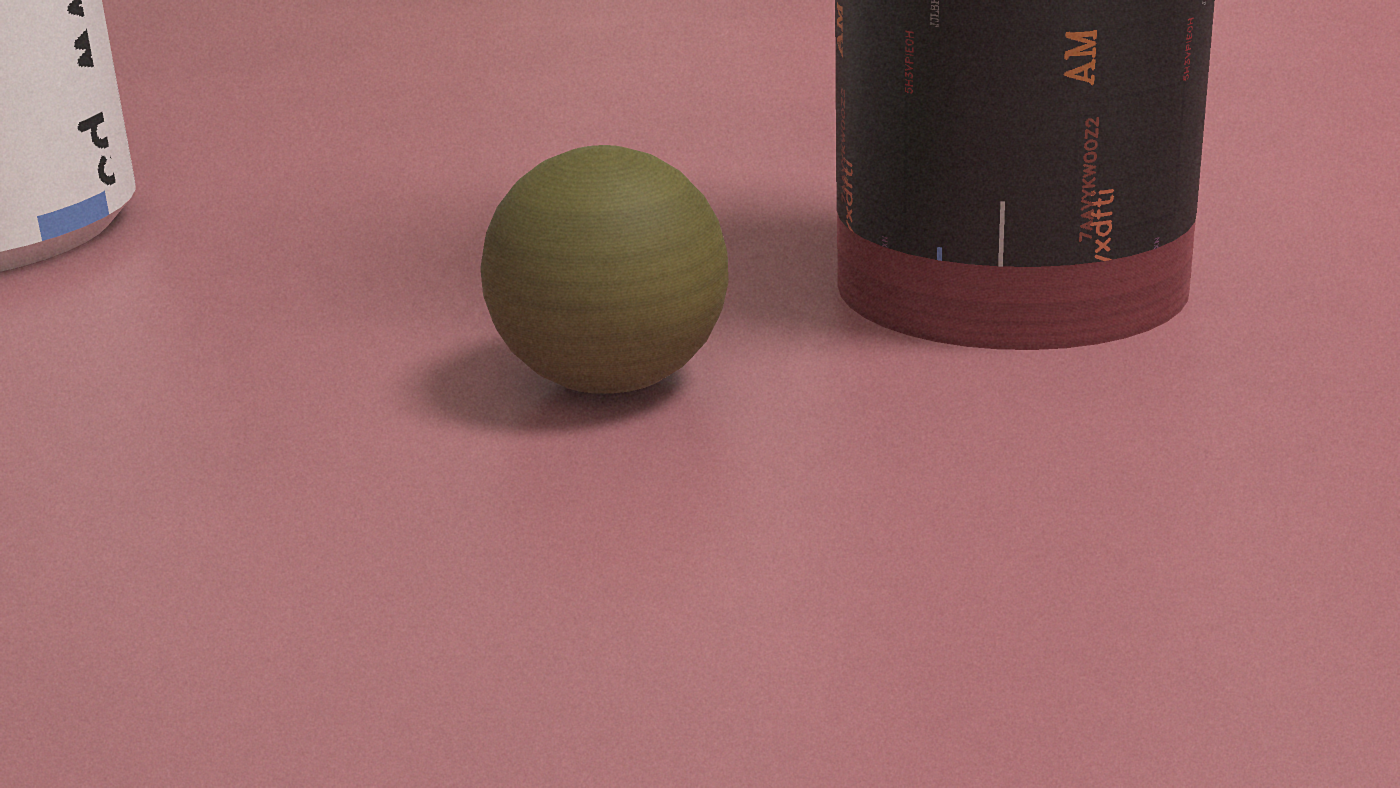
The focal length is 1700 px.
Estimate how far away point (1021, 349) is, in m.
0.288
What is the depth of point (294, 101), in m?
0.465
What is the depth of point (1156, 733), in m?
0.189
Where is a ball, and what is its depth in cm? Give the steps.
Position in the image: (604, 269)
Edges: (516, 182), (691, 356)
Size in pixels = sqrt((691 - 516)^2 + (356 - 182)^2) = 247 px
Physical size: about 3.8 cm
Distance from the camera = focal length * physical size / size in pixels = 1700 * 3.8 / 247 = 26.2 cm
